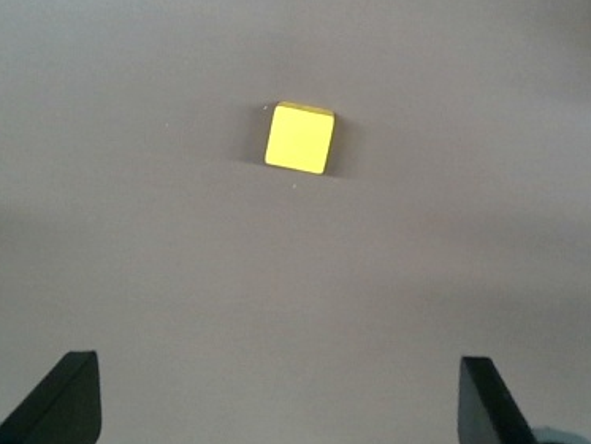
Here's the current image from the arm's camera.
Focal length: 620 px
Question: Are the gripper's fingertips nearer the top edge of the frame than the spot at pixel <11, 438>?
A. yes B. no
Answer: A

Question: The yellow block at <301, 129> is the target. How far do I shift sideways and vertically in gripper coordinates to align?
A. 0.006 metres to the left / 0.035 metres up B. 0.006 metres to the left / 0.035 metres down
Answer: A

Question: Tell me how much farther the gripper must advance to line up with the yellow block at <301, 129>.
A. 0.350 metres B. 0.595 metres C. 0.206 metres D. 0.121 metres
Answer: A

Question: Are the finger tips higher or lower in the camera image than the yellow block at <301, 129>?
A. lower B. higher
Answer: A

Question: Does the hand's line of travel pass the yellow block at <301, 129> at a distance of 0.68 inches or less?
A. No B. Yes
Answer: A

